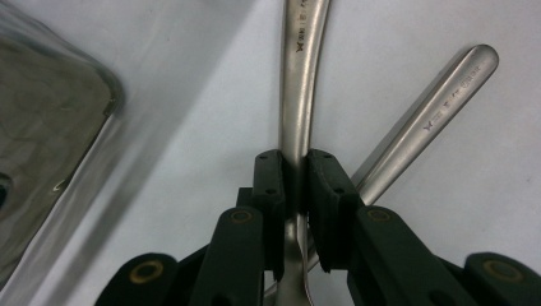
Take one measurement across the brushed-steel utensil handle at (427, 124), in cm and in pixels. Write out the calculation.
Real span ≈ 1.2 cm
Endpoints: (414, 112), (437, 133)
Span in the image = √((437 - 414)² + (133 - 112)²) = 31 px
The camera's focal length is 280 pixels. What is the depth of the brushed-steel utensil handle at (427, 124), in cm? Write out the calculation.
Distance from the camera = focal length × real span / span in the image = 280 × 1.2 / 31 = 10.8 cm
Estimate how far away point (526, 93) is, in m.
0.105
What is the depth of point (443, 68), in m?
0.104
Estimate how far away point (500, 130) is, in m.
0.107
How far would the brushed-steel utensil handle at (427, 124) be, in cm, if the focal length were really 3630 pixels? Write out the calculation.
Distance from the camera = focal length × real span / span in the image = 3630 × 1.2 / 31 = 140.5 cm
